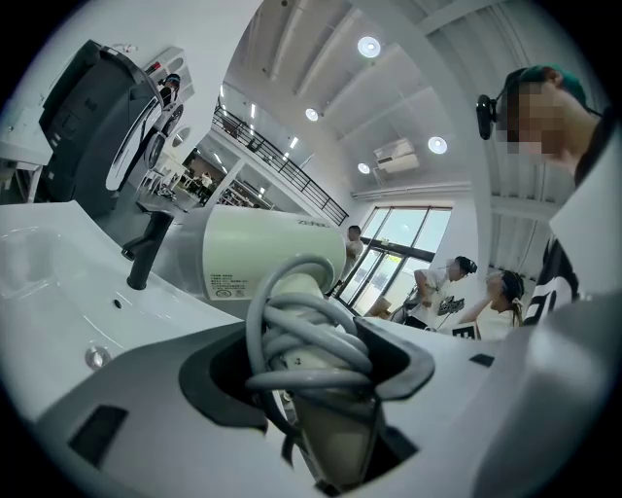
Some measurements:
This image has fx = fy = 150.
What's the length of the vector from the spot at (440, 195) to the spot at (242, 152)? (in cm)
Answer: roughly 690.3 cm
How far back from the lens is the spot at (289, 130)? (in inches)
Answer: Maybe 218.9 in.
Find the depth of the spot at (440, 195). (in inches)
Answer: Depth: 135.0 in.
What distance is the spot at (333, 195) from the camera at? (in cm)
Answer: It's 677.3 cm away.
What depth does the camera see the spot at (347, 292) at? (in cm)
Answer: About 509.5 cm from the camera.
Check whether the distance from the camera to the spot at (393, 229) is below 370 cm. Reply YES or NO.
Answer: NO
